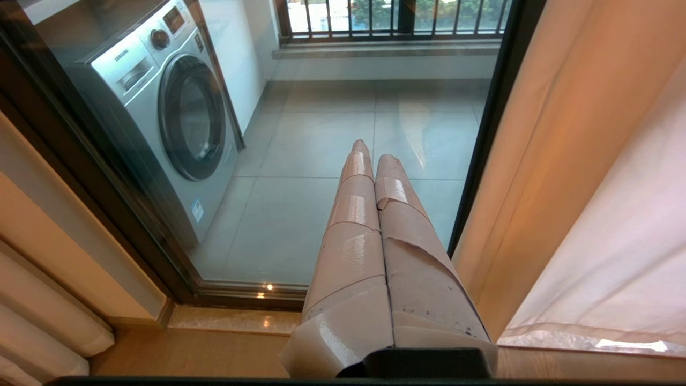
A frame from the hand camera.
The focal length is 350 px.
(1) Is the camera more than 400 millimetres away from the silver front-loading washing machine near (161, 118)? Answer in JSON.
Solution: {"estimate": true}
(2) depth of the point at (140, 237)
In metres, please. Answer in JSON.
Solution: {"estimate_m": 0.965}
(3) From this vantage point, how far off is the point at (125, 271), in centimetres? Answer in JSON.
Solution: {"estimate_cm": 103.5}
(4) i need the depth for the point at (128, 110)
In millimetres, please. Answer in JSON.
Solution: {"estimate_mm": 725}
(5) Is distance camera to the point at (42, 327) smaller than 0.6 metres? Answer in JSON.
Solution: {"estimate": false}
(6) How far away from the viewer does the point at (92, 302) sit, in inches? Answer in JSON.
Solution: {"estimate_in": 44.1}
